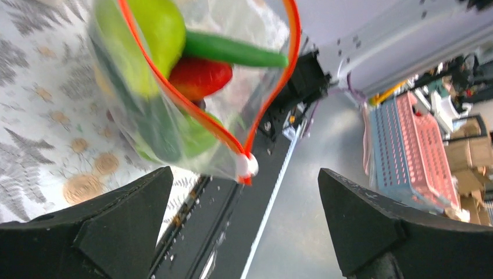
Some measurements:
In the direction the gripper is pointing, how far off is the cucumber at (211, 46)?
13.2 cm
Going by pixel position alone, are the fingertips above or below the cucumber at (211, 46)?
Below
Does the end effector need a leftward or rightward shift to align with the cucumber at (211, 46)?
Left
